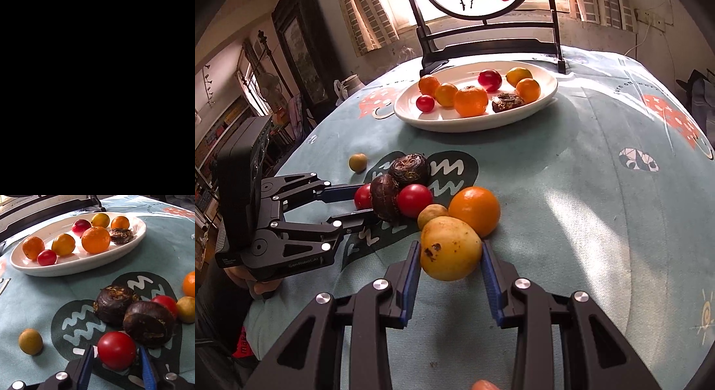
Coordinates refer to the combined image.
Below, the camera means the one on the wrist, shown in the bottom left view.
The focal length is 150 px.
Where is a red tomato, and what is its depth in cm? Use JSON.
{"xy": [116, 348], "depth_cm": 10.4}
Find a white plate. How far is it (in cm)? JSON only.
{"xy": [77, 271], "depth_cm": 17.6}
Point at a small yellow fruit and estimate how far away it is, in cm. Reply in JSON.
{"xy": [189, 310], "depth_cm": 13.0}
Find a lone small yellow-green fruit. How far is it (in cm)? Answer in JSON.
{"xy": [31, 341], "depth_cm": 12.0}
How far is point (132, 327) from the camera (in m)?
0.112
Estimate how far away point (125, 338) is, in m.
0.110
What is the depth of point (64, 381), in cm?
7.2
